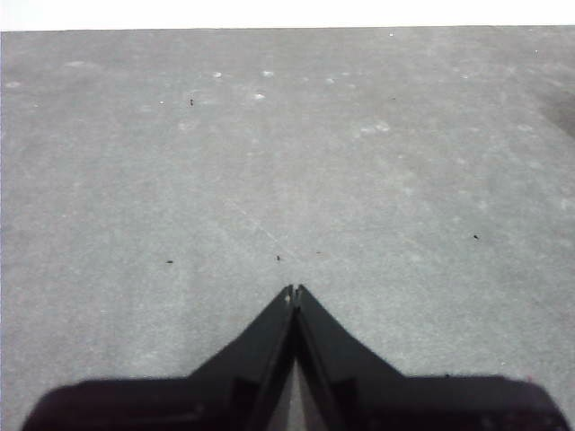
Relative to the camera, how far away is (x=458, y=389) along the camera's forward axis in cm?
5.5

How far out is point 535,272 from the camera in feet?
0.91

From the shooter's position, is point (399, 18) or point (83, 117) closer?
point (83, 117)

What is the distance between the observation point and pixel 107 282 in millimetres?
257

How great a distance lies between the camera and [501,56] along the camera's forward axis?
0.62 m

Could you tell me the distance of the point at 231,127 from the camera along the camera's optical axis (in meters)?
0.42

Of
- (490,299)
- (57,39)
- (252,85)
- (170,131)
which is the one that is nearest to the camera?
(490,299)

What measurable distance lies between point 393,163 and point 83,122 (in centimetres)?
31.1

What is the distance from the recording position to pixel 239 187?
339 millimetres

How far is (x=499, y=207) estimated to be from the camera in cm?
33.1

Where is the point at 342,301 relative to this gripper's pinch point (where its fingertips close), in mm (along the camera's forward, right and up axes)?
(119, 30, -26)

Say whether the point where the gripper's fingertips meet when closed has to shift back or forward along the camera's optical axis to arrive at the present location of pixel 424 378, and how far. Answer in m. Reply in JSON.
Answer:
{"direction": "back", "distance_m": 0.075}

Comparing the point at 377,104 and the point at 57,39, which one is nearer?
the point at 377,104

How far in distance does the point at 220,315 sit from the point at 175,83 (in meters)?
0.36

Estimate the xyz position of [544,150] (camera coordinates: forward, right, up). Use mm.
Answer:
(405, 247, 65)

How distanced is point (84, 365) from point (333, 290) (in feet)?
0.47

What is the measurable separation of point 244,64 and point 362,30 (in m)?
0.25

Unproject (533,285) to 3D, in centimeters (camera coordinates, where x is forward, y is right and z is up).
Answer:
(26.7, 15.5, -4.5)

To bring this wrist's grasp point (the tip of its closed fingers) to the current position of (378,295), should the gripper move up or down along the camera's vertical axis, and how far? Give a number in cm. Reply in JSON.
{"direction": "down", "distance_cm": 2.3}

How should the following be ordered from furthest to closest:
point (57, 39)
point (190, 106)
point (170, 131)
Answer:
point (57, 39) → point (190, 106) → point (170, 131)

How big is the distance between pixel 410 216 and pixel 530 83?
361 mm

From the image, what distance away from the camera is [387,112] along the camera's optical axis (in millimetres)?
460

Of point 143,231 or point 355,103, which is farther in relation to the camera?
point 355,103

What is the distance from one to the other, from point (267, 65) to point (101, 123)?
239mm

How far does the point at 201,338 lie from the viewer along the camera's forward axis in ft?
0.75

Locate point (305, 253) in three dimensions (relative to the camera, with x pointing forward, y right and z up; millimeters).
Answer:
(282, 7, -26)

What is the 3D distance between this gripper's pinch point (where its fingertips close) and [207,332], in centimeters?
11.6
